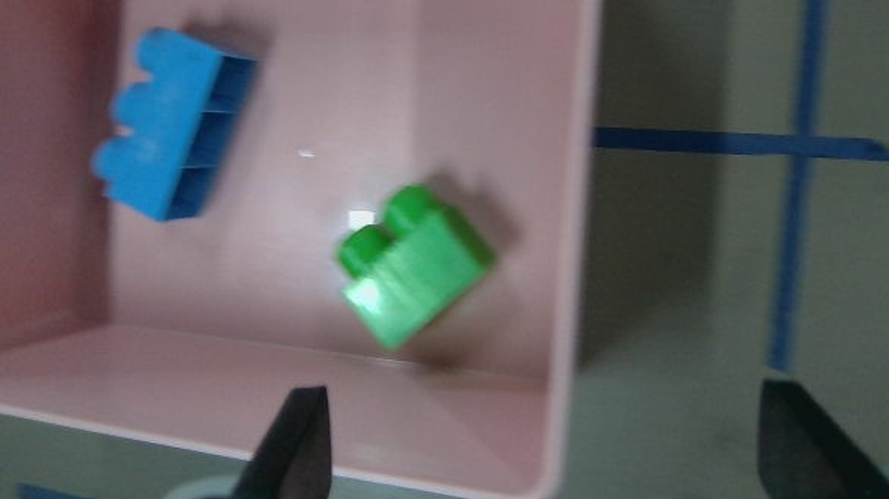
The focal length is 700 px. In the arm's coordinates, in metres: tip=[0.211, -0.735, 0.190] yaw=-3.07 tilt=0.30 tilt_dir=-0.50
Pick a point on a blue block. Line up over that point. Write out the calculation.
Blue block: pixel (157, 169)
Where the gripper would land: (613, 286)
Error right in the image ≈ -0.229 m
Error up in the image ≈ 0.062 m
Image right, in the arm's axes = (cos(yaw), sin(yaw)) = (cos(-3.07), sin(-3.07)) = (-0.997, -0.072)
Image up, in the arm's axes = (-sin(yaw), cos(yaw)) = (0.072, -0.997)
Move = error right × image right + error up × image up = -0.229 × (-0.997, -0.072) + 0.062 × (0.072, -0.997) = (0.233, -0.045) m
New position = tip + move = (0.211, -0.735) + (0.233, -0.045) = (0.444, -0.780) m
Length of the move = √(0.233² + (-0.045)²) = 0.237 m
Lined up before the move (within 0.02 m)? 0.237 ≥ 0.02, so no
